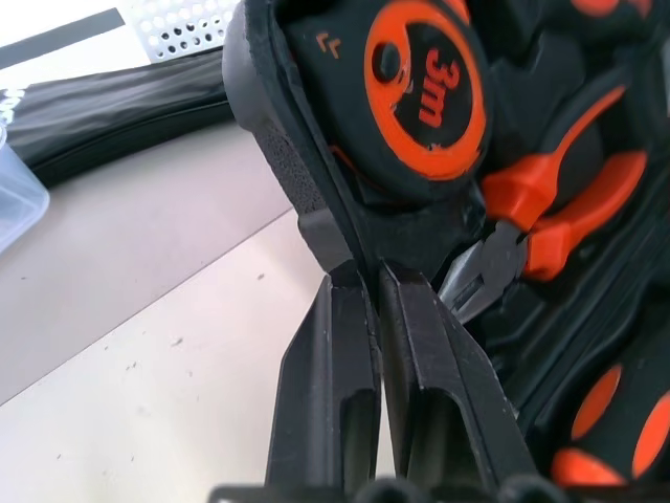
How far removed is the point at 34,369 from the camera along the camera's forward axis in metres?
0.210

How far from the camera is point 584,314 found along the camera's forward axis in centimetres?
14.8

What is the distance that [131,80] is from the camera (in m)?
0.409

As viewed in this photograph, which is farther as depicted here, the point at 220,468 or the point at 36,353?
the point at 36,353

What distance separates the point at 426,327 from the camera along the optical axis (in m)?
0.070

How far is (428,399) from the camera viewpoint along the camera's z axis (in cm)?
6.1

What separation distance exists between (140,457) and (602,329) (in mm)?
183

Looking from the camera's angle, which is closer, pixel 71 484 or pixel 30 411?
pixel 71 484

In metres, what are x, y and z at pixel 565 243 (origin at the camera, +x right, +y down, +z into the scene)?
(0.083, -0.004, 0.147)

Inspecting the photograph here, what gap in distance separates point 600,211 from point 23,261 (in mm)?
339

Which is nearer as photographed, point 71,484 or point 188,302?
point 71,484

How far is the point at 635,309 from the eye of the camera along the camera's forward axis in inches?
6.29

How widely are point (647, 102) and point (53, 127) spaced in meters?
0.425

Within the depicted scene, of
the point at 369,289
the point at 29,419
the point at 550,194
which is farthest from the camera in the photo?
the point at 29,419

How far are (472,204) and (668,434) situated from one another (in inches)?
3.55

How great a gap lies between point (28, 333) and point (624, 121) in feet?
1.024

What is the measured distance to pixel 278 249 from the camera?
23.6 centimetres

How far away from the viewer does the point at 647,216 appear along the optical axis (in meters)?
0.169

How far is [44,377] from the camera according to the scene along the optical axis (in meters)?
0.205

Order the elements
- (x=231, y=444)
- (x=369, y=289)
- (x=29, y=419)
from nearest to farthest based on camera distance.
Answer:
(x=369, y=289) → (x=231, y=444) → (x=29, y=419)

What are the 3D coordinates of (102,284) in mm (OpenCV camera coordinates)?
(-140, 18, 247)

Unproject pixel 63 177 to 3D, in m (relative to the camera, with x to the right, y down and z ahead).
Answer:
(-0.221, -0.063, 0.334)

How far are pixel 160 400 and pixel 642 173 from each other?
0.229 meters
